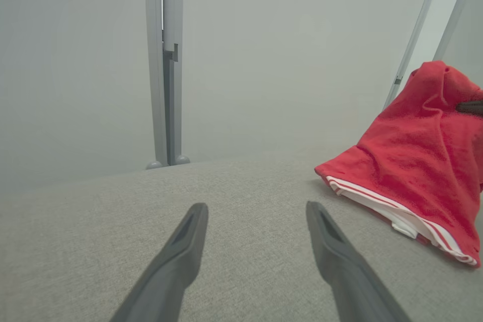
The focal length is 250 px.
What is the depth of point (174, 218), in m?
0.24
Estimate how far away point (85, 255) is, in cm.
18.6
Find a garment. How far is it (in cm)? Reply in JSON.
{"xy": [425, 157], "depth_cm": 30.5}
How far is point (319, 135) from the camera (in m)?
0.95
